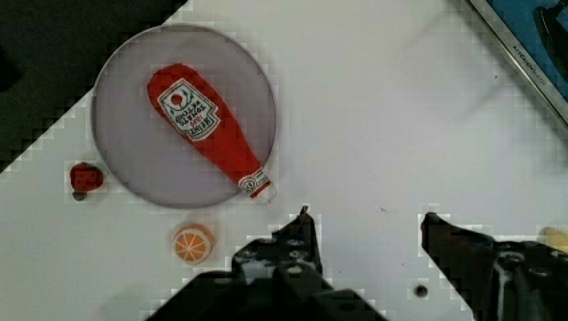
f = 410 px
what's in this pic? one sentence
A black gripper over a white surface with a red ketchup bottle on a greyish-purple plate and a few small items around it.
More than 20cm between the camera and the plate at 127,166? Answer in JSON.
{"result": true}
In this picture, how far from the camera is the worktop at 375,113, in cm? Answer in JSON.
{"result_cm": 55.4}
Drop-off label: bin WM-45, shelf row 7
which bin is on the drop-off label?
WM-45
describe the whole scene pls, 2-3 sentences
A white work surface is seen from above, with black gripper fingers coming in from the bottom. On the left, a red ketchup bottle rests on a round greyish-purple plate, with a small dark red item and a round orange-slice piece nearby. Part of something blue with a metallic edge shows in the top right corner, and the top left corner is dark.
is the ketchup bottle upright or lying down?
lying down
